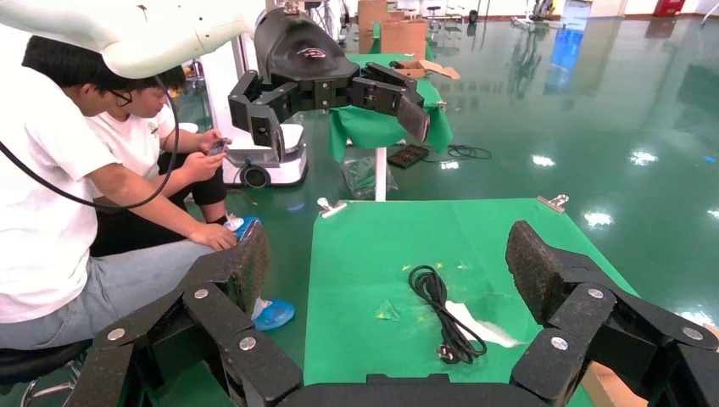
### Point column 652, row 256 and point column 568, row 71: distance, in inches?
~115 inches

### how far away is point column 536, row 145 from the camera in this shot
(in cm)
The depth is 253 centimeters.

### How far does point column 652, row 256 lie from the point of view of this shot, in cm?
The camera is 163 centimeters from point column 652, row 256.

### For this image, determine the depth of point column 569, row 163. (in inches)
It's about 92 inches away.

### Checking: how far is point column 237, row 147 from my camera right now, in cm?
Point column 237, row 147 sits about 223 centimeters away.

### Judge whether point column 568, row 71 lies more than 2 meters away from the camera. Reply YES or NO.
YES.

